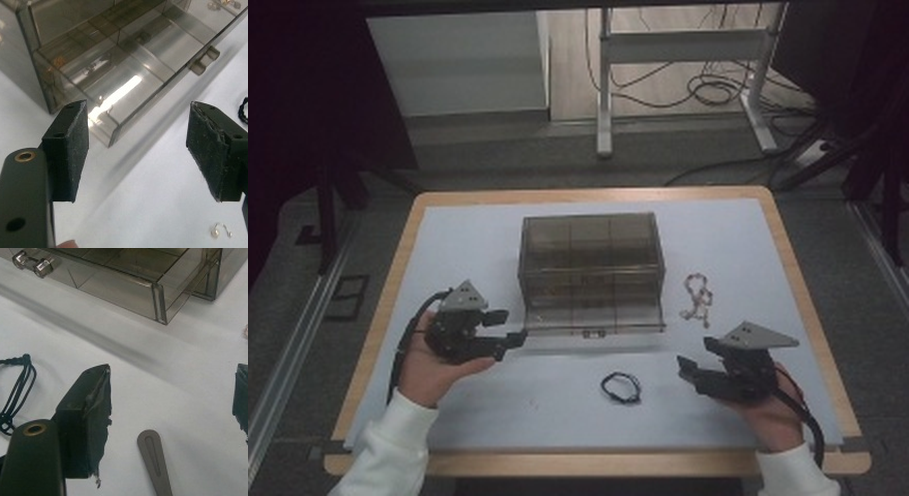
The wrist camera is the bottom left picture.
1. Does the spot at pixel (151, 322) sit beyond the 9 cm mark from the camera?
Yes
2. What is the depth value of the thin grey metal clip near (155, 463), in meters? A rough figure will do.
0.13 m
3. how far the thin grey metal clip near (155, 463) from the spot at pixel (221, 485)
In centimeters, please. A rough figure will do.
4 cm
